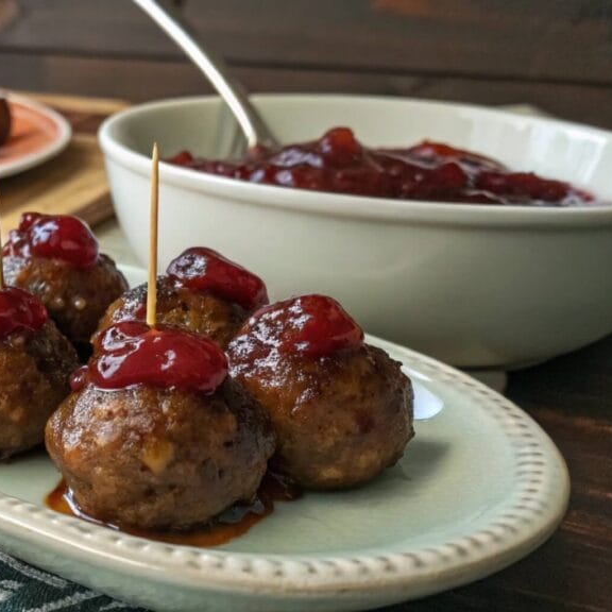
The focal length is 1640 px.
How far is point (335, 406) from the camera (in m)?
0.281
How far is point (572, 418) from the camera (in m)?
0.340
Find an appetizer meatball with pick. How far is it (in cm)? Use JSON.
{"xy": [158, 432], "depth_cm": 26.6}
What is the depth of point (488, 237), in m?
0.326
